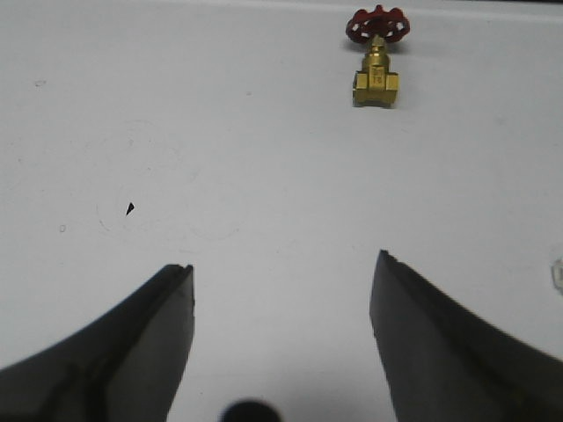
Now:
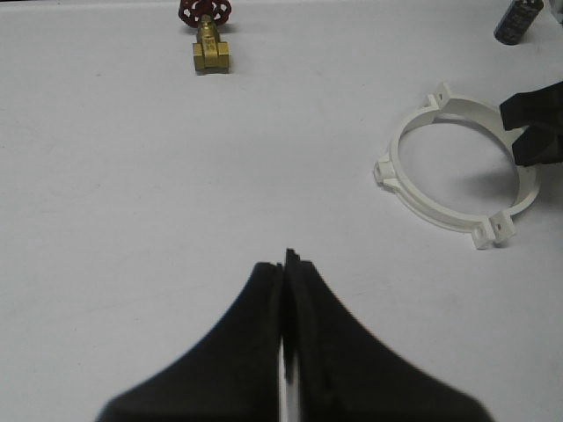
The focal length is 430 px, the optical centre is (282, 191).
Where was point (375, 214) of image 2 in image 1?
[548, 330]
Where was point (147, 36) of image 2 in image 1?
[305, 48]
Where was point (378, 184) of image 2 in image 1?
[556, 287]
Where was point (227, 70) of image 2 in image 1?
[390, 105]
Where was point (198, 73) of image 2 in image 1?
[356, 105]
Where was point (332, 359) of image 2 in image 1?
on the gripper
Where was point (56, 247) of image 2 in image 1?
hidden
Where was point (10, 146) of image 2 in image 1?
[157, 167]
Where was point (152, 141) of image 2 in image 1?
[297, 184]
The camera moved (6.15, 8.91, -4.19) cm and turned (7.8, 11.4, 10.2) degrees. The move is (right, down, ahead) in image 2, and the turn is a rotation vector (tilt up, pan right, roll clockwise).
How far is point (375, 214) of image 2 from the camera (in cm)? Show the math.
Match in image 1: (548, 330)
Lens distortion: small
Corrected for the turn = (548, 330) rotated by (-7.8, -11.4, -10.2) degrees = (474, 339)
Shift in y = 339 - 214 = 125 px
Pixels from centre = 339 - 191 = 148 px
Depth = (focal length × move down - pixels from centre × move ahead) / shift = (430 × 8.91 - 148 × (-4.19)) / 125 = (3831.3 - (-620.12)) / 125 = 4451.42 / 125 = 35.6 cm
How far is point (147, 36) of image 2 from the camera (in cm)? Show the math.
Match in image 1: (305, 48)
Lens distortion: small
Corrected for the turn = (305, 48) rotated by (-7.8, -11.4, -10.2) degrees = (200, 115)
Shift in y = 115 - 36 = 79 px
Pixels from centre = 115 - 191 = -76 px
Depth = (focal length × move down - pixels from centre × move ahead) / shift = (430 × 8.91 - (-76) × (-4.19)) / 79 = (3831.3 - 318.44) / 79 = 3512.86 / 79 = 44.5 cm
